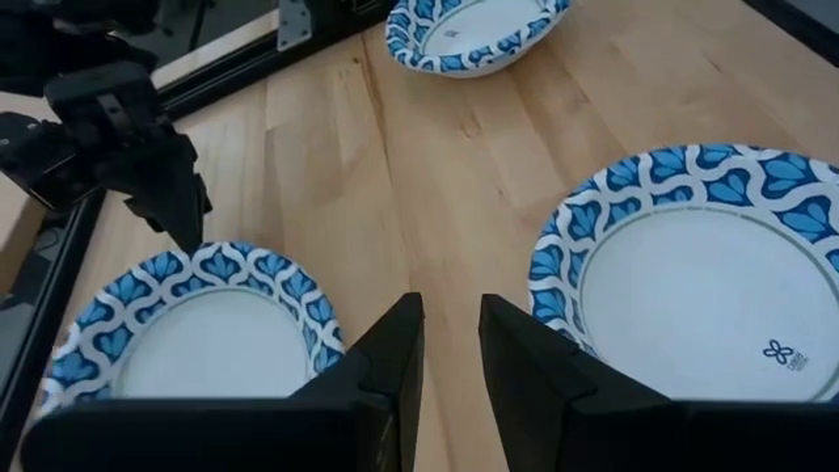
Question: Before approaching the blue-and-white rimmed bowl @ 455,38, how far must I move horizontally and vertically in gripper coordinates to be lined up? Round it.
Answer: right 0.02 metres and up 0.10 metres

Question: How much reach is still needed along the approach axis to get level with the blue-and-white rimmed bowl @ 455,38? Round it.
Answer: approx. 0.40 metres

